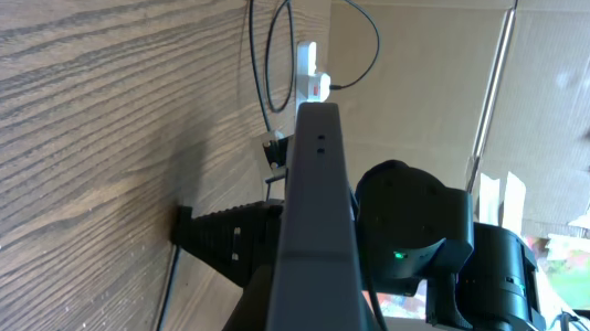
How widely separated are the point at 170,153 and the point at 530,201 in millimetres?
1039

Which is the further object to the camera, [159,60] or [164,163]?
[164,163]

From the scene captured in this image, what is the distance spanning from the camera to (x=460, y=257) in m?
0.227

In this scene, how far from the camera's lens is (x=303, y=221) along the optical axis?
83mm

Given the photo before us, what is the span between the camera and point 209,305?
41.8cm

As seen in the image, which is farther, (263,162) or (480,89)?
(480,89)

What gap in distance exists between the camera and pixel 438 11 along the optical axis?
894 mm

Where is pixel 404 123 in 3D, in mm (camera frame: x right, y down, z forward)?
(308, -120, 1012)

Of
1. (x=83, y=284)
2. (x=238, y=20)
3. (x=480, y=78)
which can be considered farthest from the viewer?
(x=480, y=78)

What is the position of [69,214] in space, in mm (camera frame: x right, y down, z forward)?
(-128, 28, 200)

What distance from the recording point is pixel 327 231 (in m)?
0.081

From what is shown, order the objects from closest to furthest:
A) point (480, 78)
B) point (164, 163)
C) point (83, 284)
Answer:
point (83, 284) → point (164, 163) → point (480, 78)

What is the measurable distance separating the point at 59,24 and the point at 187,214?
194mm

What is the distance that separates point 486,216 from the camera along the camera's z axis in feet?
3.435

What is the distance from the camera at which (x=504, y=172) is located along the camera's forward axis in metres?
0.991

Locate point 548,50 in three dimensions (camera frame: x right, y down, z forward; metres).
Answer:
(0.613, -0.280, 0.865)

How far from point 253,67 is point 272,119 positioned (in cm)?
12.3

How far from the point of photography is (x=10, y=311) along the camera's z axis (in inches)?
6.83

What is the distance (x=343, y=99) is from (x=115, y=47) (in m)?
0.866

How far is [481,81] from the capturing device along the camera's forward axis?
0.924 metres

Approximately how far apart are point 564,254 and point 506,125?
16.63 inches

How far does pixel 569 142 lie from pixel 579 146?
0.080 ft

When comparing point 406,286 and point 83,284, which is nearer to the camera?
point 83,284
